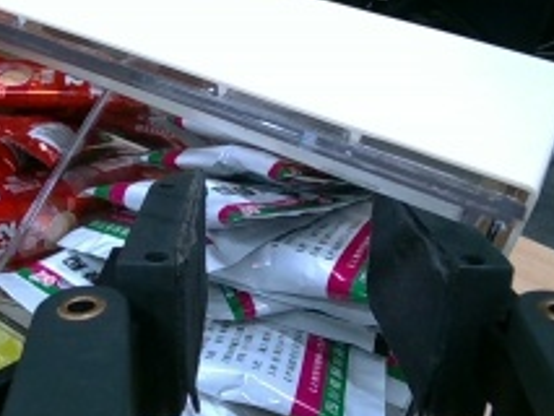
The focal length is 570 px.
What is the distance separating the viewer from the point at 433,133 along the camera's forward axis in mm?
153

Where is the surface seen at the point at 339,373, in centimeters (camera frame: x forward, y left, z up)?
(16.4, -1.8, -4.7)

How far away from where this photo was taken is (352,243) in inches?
6.73

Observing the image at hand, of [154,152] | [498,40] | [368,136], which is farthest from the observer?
[498,40]

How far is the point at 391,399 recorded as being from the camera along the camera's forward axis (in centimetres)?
17.4

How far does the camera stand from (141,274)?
7.5 cm

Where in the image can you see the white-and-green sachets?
(292,344)

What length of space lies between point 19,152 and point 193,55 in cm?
6.9

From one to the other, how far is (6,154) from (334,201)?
109 mm

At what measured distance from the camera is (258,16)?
0.197 metres

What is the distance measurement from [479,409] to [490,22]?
5.823 ft

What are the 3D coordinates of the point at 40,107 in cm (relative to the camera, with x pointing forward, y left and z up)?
(20.4, 8.8, 3.7)

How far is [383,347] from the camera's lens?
0.586 ft

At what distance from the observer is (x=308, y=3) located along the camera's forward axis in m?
0.204

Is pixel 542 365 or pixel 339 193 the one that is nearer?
pixel 542 365

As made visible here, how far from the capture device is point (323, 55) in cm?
17.9

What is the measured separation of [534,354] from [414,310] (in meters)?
0.022

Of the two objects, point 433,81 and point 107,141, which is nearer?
point 433,81
